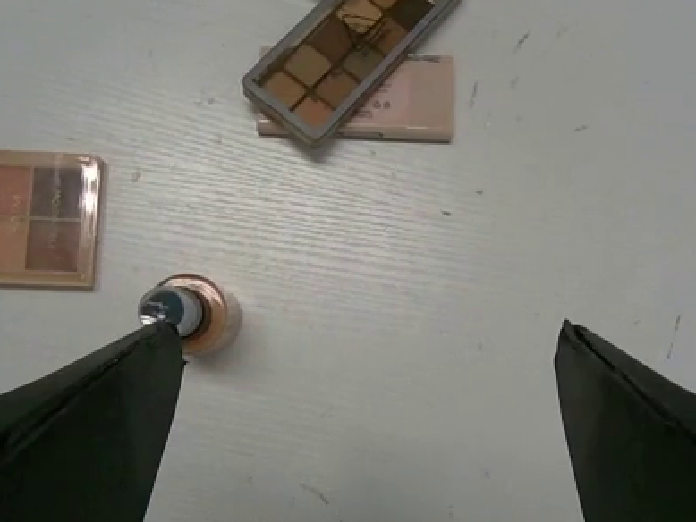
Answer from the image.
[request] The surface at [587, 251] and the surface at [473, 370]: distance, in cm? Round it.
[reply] Straight line: 9 centimetres.
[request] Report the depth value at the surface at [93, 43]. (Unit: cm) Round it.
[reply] 38 centimetres or so.
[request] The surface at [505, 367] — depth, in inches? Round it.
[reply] Approximately 15 inches.
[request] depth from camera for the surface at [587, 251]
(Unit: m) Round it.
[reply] I'd say 0.38 metres.
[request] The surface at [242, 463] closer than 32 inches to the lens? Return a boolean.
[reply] True
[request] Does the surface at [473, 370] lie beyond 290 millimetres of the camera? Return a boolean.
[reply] True
